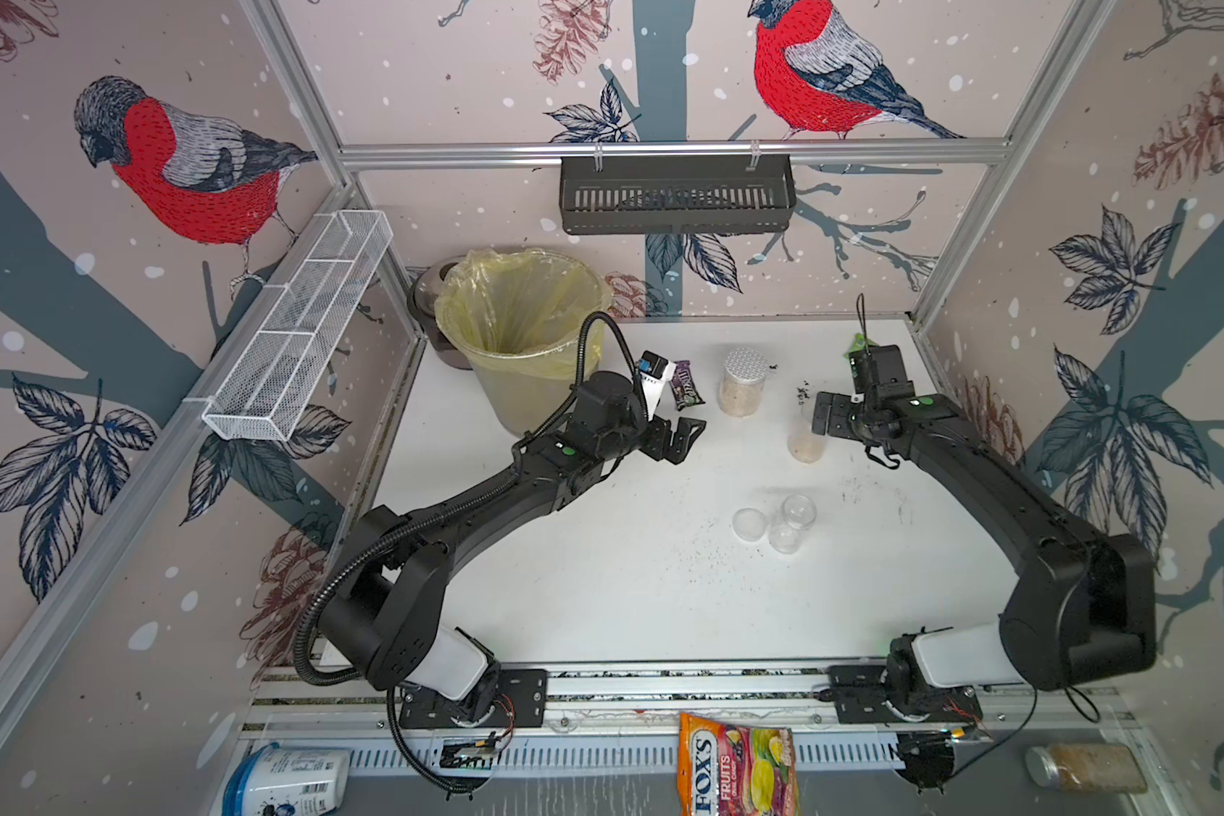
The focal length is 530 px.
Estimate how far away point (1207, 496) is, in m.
0.60
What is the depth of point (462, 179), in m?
1.01
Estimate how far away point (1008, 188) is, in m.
0.98
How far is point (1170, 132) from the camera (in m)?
0.64
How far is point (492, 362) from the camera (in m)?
0.82
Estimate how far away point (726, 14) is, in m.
0.82
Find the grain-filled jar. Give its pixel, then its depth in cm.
(1091, 768), 65.6 cm
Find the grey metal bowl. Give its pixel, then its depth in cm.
(422, 296), 105.3 cm
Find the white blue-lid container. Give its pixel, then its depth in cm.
(273, 780), 63.8 cm
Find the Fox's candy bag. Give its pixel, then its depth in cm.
(721, 769), 66.9 cm
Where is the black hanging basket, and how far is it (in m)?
(619, 198), 1.084 m
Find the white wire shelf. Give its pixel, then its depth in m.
(339, 251), 0.921 m
